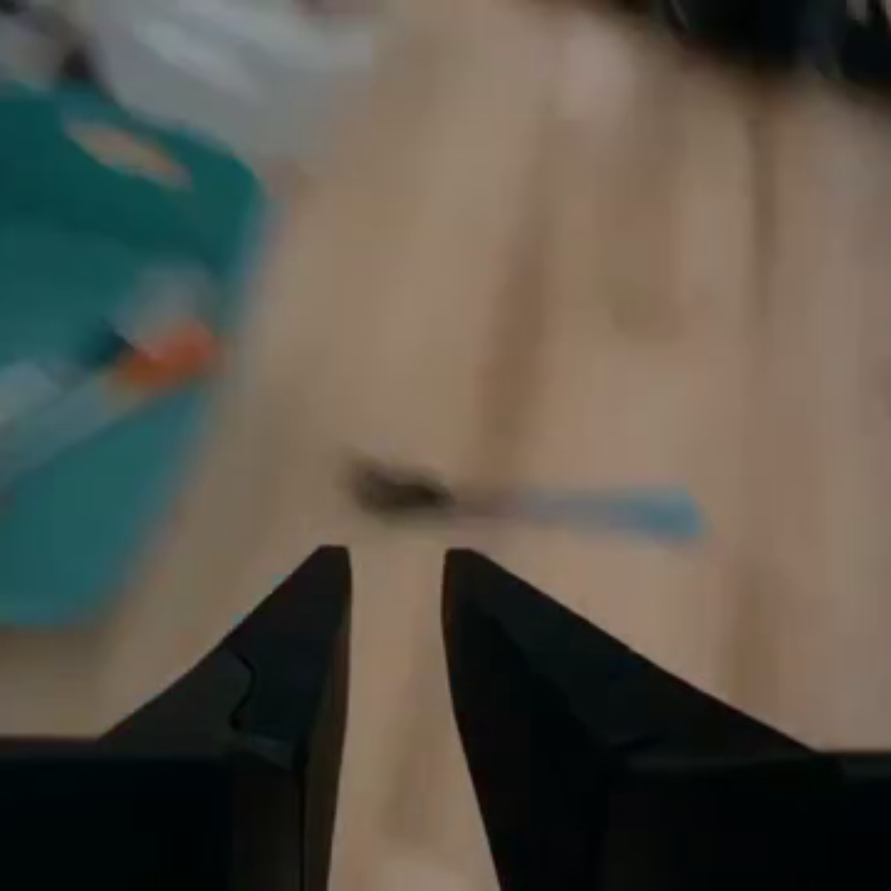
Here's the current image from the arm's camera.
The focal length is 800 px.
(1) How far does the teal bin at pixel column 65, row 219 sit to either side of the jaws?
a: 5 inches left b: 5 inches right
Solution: a
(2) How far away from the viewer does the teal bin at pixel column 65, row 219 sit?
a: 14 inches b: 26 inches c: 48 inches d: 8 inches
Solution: a
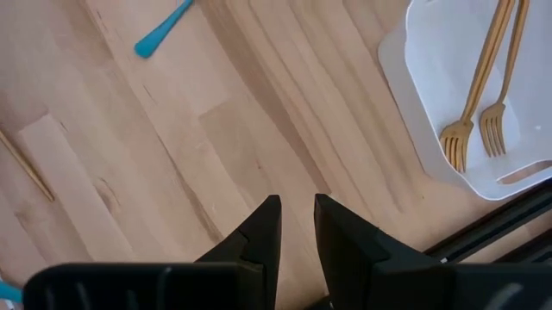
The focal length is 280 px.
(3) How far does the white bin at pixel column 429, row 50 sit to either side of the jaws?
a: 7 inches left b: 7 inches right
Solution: b
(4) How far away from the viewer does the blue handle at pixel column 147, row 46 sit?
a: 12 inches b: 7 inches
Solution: a
